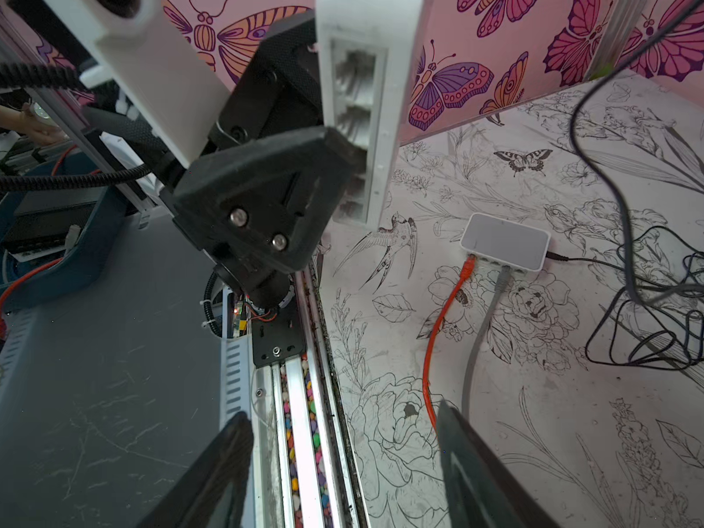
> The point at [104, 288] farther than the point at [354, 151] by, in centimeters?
41.3 centimetres.
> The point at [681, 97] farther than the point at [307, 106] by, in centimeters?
36.3 centimetres.
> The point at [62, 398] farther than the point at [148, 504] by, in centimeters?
8.0 centimetres.
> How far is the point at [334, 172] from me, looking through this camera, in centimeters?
9.4 centimetres.
